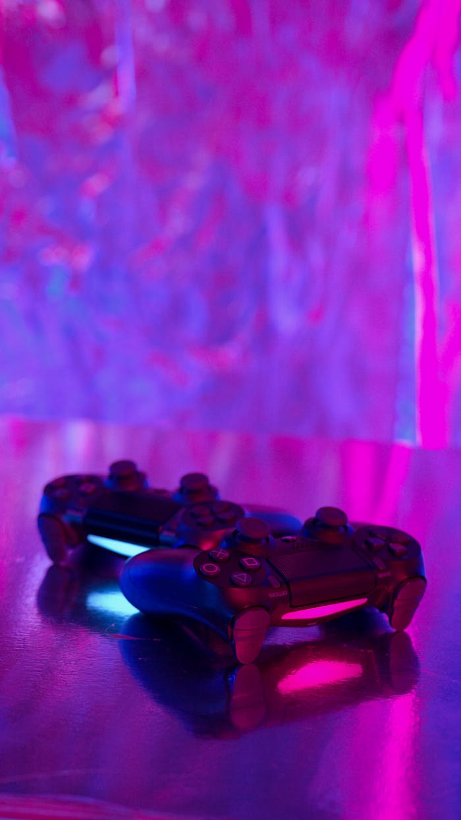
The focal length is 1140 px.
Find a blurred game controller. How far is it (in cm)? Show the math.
Position in the image: (141, 513)
Endpoints: (40, 513), (298, 520)
Size in pixels = √((298 − 40)² + (520 − 513)²) = 258 px
Actual size ≈ 14.4 cm
Distance = focal length × actual size ÷ size in pixels = 1140 × 14.4 ÷ 258 = 63.6 cm
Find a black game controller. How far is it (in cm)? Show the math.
Position in the image: (282, 578)
Endpoints: (123, 590), (423, 565)
Size in pixels = √((423 − 123)² + (590 − 565)²) = 301 px
Actual size ≈ 14.7 cm
Distance = focal length × actual size ÷ size in pixels = 1140 × 14.7 ÷ 301 = 55.7 cm
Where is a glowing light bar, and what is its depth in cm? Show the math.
Position in the image: (323, 610)
Endpoints: (282, 618), (367, 600)
Size in pixels = √((367 − 282)² + (618 − 600)²) = 87 px
Actual size ≈ 4.2 cm
Distance = focal length × actual size ÷ size in pixels = 1140 × 4.2 ÷ 87 = 55.0 cm
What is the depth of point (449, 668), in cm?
54.6
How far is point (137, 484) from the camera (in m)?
0.663
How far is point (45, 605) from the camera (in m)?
0.598
